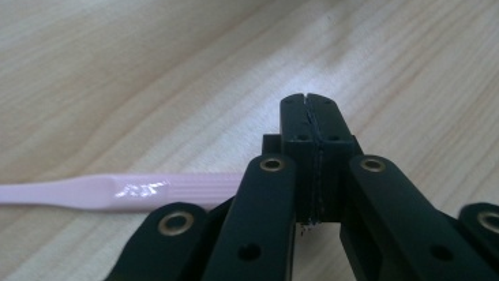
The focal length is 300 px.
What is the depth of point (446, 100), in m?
0.134
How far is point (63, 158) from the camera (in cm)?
10.9
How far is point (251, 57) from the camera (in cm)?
13.2
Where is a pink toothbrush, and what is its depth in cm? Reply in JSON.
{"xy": [126, 190], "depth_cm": 10.6}
